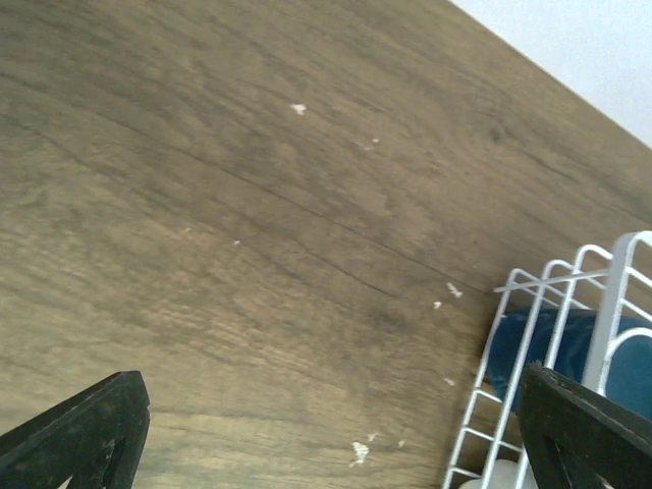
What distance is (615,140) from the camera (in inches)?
15.94

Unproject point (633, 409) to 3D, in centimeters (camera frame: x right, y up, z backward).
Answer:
(18.2, -9.6, -23.6)

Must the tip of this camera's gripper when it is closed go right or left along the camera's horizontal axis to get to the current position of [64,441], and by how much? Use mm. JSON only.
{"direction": "left", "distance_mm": 45}

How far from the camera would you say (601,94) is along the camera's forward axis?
1.257ft

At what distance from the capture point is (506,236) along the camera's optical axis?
34.3 centimetres

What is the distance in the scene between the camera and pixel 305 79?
29.2 centimetres

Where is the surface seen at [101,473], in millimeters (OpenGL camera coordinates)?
(-46, -45, -79)

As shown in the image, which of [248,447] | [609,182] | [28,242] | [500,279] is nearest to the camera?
[28,242]

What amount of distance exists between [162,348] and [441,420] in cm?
20.9

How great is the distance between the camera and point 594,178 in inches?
15.29

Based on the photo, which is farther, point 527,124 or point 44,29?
point 527,124

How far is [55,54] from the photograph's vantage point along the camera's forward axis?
0.781ft

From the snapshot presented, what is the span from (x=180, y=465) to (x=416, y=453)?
165 millimetres

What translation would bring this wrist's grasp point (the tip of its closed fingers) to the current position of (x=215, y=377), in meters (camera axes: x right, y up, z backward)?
(-0.073, -0.047, -0.156)

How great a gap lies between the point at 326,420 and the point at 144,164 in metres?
0.207

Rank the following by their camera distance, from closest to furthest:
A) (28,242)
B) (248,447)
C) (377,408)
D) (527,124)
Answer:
(28,242) → (248,447) → (377,408) → (527,124)

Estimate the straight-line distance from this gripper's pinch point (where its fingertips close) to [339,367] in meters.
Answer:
0.191

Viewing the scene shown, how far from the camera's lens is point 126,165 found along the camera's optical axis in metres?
0.246

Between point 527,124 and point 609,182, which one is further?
point 609,182

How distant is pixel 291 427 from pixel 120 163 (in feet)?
0.660

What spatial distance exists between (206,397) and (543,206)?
12.70 inches

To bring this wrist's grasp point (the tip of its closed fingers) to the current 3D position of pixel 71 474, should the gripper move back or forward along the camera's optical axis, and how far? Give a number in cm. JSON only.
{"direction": "back", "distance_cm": 2.7}

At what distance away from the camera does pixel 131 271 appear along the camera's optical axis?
241mm

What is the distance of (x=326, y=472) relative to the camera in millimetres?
269

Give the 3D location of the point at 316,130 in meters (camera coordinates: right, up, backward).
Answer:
(-0.010, 0.085, -0.292)

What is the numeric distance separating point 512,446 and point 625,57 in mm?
342

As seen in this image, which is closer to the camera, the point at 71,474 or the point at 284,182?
the point at 71,474
